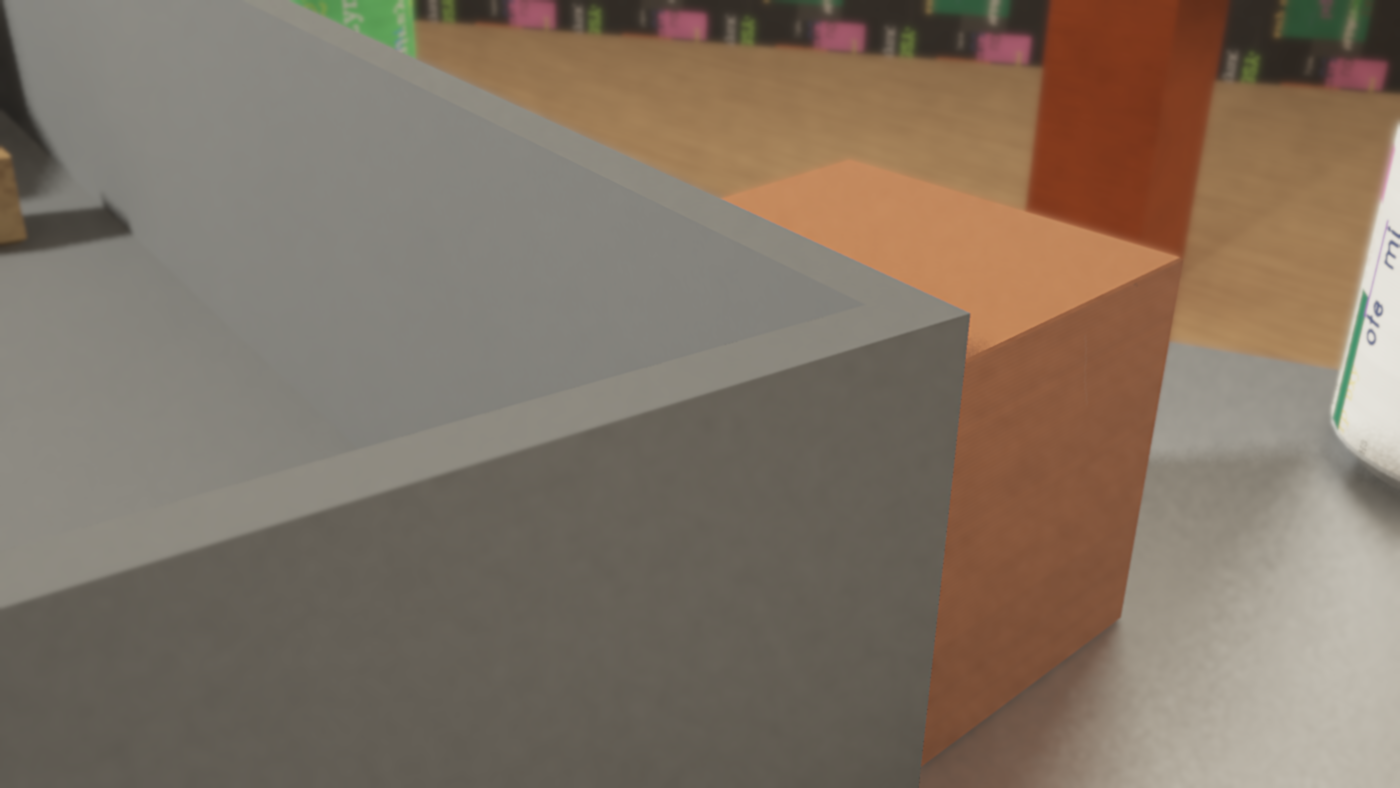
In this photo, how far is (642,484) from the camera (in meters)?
0.117

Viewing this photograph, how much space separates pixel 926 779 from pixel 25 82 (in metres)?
0.336

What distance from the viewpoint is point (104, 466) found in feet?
0.821

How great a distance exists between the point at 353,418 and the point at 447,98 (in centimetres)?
7.9

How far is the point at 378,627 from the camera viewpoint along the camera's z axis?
10.7cm

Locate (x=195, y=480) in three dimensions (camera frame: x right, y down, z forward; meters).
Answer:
(-0.085, 0.015, 0.247)

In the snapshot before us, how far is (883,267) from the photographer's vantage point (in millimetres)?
189

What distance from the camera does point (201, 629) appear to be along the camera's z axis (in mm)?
98

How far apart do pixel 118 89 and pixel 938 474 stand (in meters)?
0.255

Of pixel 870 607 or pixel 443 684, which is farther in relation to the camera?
pixel 870 607

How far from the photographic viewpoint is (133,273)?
1.079ft

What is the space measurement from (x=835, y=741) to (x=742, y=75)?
2927 mm

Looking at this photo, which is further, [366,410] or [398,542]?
[366,410]

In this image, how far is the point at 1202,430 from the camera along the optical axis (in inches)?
10.89

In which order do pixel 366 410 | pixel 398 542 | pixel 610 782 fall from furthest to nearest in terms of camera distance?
1. pixel 366 410
2. pixel 610 782
3. pixel 398 542

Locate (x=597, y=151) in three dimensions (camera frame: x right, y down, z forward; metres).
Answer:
(-0.012, -0.029, 0.176)

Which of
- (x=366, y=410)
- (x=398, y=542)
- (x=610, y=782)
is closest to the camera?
(x=398, y=542)

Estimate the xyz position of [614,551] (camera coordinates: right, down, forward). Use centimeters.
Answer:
(-0.7, 1.3, 11.8)

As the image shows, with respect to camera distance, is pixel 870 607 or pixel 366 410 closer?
pixel 870 607

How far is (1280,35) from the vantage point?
296.0cm

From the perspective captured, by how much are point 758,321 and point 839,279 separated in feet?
0.040

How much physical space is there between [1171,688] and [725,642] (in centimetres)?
10.1

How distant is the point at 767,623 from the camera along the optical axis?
5.23 inches
